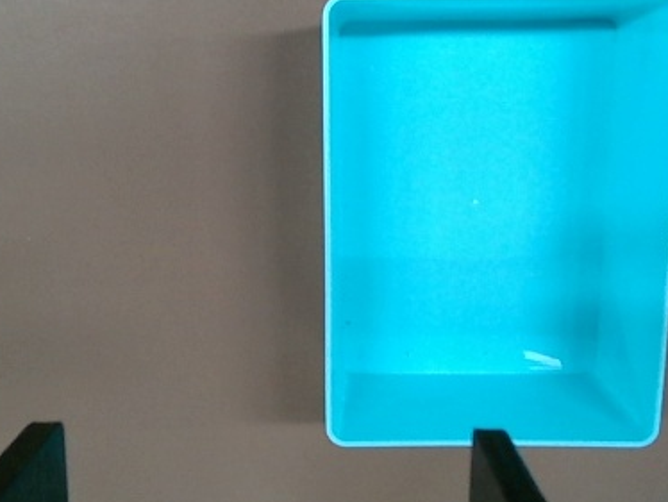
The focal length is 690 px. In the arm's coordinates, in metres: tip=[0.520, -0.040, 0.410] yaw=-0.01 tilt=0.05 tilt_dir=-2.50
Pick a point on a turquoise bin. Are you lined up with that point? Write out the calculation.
Turquoise bin: pixel (504, 127)
Where the gripper would land: (319, 208)
Offset right in the image ≈ 0.145 m
Offset up in the image ≈ 0.047 m
Image right, in the arm's axes = (cos(yaw), sin(yaw)) = (cos(-0.01), sin(-0.01)) = (1.000, -0.010)
Image up, in the arm's axes = (-sin(yaw), cos(yaw)) = (0.010, 1.000)
Move = offset right × image right + offset up × image up = 0.145 × (1.000, -0.010) + 0.047 × (0.010, 1.000) = (0.145, 0.046) m
Goal = tip + move = (0.520, -0.040) + (0.145, 0.046) = (0.665, 0.006) m
Length of the move = √(0.145² + 0.046²) = 0.152 m
Lined up (within 0.02 m)? 0.152 ≥ 0.02, so no
